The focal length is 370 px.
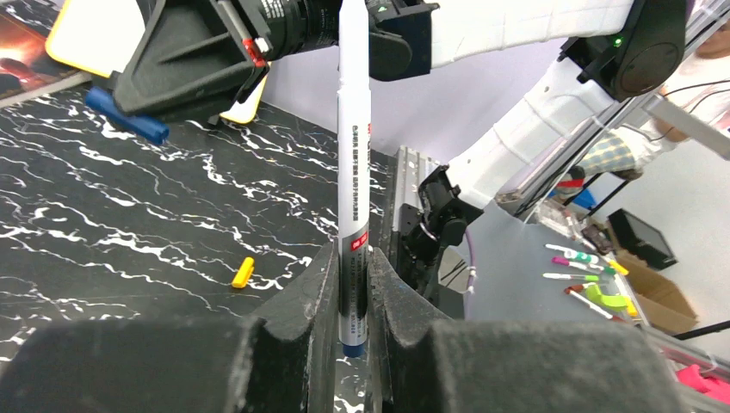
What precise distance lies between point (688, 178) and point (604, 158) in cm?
103.8

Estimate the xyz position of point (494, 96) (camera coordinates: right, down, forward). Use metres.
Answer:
(0.262, -0.218, 0.713)

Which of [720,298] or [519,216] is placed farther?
[720,298]

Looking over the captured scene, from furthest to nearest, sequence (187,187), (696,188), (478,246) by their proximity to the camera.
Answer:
1. (696,188)
2. (478,246)
3. (187,187)

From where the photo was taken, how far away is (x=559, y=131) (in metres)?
0.424

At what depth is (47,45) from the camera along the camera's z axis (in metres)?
0.523

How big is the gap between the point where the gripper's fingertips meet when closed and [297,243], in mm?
374

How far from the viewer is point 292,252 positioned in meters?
0.498

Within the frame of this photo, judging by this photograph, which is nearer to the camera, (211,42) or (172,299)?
(211,42)

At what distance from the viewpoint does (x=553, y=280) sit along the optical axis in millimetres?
707

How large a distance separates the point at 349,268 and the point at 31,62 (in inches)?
25.49

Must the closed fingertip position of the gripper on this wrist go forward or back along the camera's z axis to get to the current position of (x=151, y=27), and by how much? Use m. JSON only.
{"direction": "forward", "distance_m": 0.059}

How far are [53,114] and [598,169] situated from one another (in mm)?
1945

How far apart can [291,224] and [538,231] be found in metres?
0.559

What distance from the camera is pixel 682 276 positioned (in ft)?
6.990

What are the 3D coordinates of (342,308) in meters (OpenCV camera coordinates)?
(-0.006, 0.034, 0.128)

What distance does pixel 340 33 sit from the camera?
10.4 centimetres

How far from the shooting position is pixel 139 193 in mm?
463

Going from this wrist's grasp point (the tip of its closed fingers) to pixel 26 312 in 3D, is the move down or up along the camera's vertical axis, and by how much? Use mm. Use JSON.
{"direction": "down", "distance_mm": 74}

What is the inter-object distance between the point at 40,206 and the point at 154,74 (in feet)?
1.015

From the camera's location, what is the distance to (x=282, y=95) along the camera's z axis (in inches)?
29.49

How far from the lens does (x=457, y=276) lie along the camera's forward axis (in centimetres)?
59.9

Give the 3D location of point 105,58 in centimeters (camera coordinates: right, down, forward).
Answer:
(-37.5, -22.6, 54.6)

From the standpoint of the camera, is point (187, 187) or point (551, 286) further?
point (551, 286)

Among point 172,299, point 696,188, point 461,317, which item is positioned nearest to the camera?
point 172,299

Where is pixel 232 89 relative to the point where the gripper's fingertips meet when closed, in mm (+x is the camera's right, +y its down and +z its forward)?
(-82, -99, 100)

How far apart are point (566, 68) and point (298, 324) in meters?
0.442
